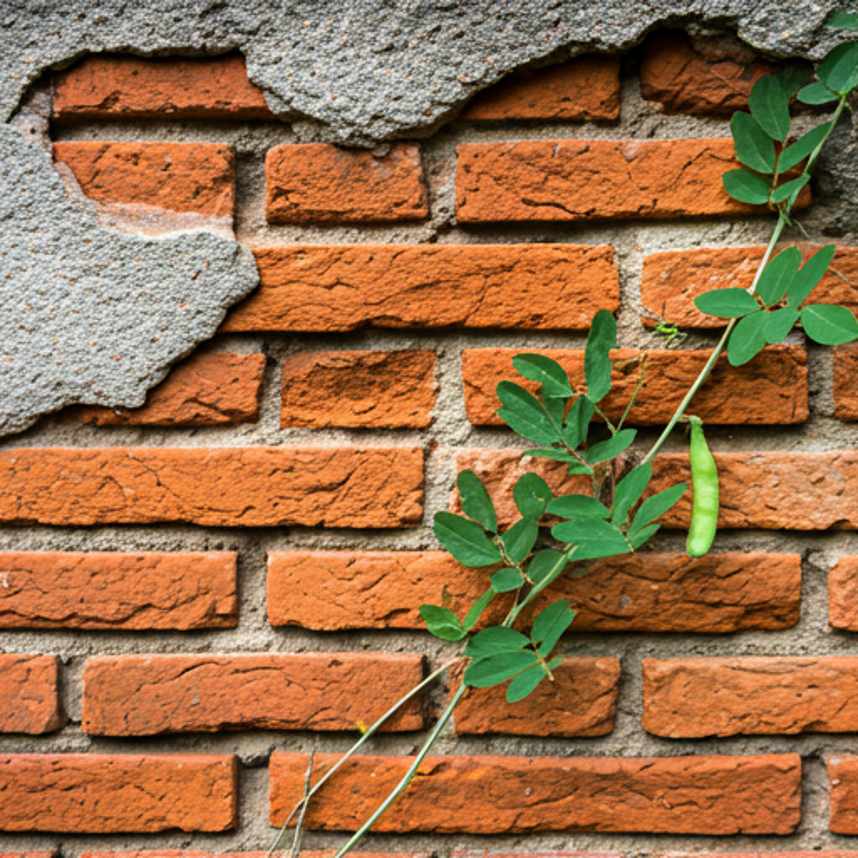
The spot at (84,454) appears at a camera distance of 66.0 cm.
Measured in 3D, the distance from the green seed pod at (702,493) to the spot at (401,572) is 20.7 cm.
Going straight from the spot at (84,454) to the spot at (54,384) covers 5.2 cm.
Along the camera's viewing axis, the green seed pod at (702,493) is 63.0 cm out.
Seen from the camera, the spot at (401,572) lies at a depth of 65.4 cm.
